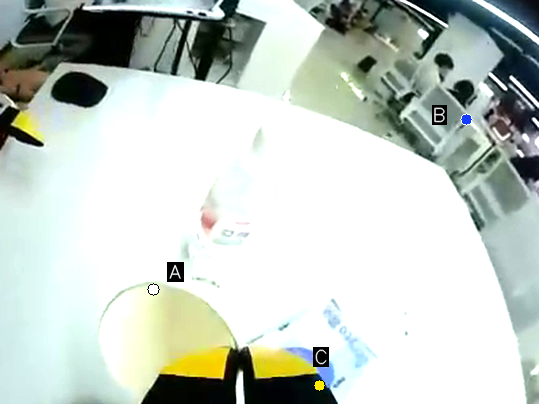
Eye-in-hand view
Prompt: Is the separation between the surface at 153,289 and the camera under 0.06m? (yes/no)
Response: No.

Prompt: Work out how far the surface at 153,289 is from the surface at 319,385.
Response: Looks like 0.078m.

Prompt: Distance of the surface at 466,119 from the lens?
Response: Maybe 2.263m.

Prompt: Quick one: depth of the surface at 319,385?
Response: 0.082m from the camera.

